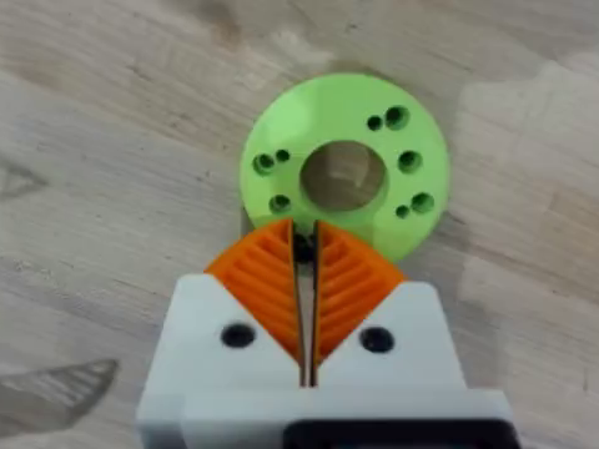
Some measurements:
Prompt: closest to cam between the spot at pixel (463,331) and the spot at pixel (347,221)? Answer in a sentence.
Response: The spot at pixel (347,221) is nearer.

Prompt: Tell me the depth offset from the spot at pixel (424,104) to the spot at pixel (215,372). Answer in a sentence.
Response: I'd say -0.071 metres.

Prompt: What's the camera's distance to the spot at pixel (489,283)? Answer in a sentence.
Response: The camera is 0.230 metres from the spot at pixel (489,283).

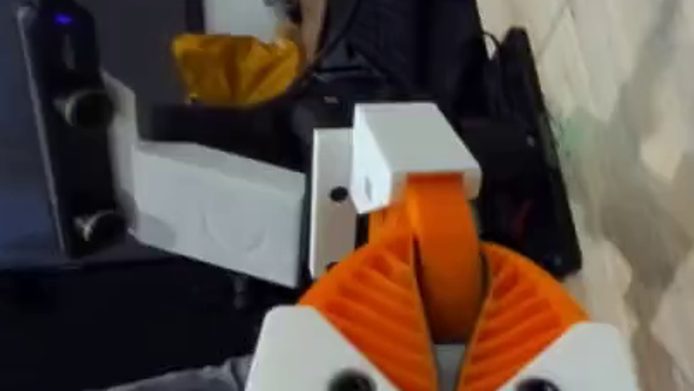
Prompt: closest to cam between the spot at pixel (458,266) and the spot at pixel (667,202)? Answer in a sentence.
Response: The spot at pixel (458,266) is nearer.

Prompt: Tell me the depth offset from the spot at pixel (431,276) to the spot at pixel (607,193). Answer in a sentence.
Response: I'd say 0.213 metres.

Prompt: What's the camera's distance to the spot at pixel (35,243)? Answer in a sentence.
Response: The camera is 2.037 metres from the spot at pixel (35,243).

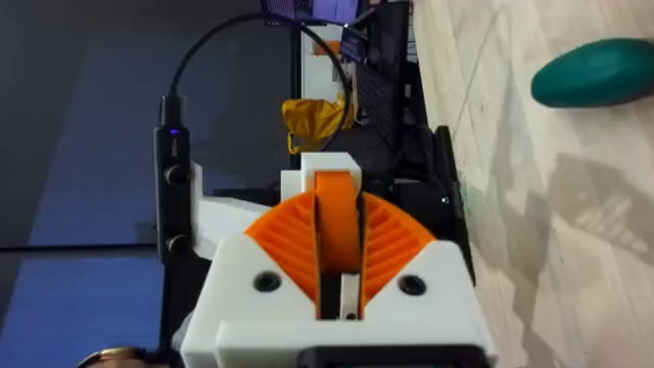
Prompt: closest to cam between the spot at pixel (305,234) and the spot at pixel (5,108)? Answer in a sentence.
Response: The spot at pixel (305,234) is nearer.

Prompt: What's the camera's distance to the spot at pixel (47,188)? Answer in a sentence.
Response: The camera is 1.857 metres from the spot at pixel (47,188).

